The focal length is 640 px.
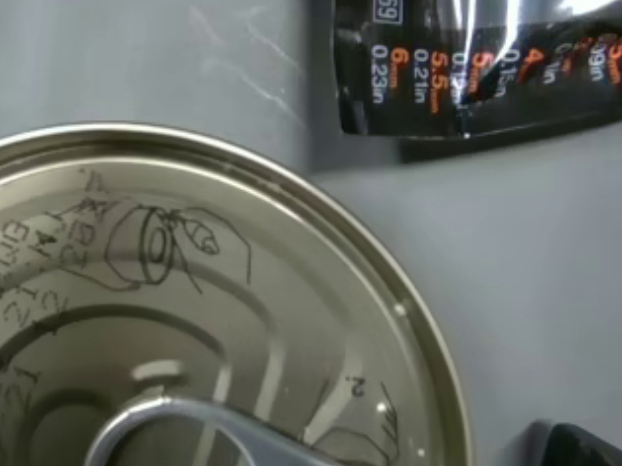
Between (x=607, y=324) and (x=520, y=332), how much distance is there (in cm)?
1.3

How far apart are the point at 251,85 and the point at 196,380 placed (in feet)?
0.162

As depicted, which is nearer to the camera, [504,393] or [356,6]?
[356,6]

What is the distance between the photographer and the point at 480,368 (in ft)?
0.338

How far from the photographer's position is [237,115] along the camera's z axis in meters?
0.097

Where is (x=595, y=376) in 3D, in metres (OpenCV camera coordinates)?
(0.043, 0.022, 0.105)

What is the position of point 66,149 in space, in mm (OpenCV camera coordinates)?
(-25, -9, 63)

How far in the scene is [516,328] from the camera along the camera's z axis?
10.3cm

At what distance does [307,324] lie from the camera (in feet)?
0.219

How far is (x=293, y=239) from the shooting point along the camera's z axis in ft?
0.219

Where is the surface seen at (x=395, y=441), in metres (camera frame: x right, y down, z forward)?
(0.009, 0.022, 0.069)

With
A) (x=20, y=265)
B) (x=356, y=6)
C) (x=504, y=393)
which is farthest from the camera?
(x=504, y=393)

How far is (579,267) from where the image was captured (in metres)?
0.104

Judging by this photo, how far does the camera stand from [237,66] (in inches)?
3.82

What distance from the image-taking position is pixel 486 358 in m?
0.103

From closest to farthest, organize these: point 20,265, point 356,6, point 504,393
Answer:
point 20,265 → point 356,6 → point 504,393

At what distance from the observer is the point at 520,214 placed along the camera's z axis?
10.2 centimetres

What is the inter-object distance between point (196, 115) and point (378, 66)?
0.029m

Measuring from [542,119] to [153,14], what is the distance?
0.058 metres

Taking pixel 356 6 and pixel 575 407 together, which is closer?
pixel 356 6

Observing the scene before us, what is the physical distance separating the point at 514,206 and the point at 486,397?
0.030m

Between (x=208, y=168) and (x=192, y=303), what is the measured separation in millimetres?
14

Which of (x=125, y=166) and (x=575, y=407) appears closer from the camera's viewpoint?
(x=125, y=166)
